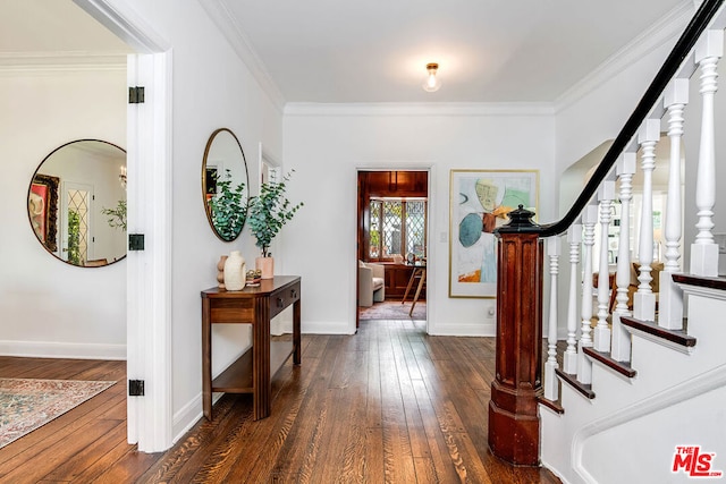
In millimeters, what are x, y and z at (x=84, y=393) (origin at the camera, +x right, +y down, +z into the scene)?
(-1915, 1045, 2611)

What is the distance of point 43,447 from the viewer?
1.95m

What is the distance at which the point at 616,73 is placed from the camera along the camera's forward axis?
3.24m

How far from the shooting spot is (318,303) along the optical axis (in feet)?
14.6

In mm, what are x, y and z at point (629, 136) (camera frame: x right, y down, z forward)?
(981, -389, 1400)

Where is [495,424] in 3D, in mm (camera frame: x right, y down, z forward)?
(666, 921, 1914)

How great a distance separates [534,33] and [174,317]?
313 centimetres

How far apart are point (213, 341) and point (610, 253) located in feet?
22.9

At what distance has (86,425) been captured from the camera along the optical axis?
2.18m

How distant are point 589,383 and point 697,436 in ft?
1.80

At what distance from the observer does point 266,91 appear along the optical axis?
12.1 feet

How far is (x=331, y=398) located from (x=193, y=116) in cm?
200

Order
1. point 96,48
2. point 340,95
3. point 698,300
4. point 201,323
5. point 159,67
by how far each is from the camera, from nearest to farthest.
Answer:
point 698,300 < point 159,67 < point 201,323 < point 96,48 < point 340,95

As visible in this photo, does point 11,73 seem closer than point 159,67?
No

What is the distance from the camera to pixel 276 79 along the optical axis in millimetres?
3707

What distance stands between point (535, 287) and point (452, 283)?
260 centimetres

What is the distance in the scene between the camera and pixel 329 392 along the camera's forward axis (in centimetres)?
269

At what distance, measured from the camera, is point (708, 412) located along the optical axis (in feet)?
3.38

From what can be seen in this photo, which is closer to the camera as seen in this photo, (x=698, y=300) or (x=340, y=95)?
(x=698, y=300)

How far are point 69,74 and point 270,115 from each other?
1.71m

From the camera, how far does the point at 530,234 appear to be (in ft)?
6.04

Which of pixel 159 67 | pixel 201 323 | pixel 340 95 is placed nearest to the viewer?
pixel 159 67

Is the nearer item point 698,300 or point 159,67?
point 698,300
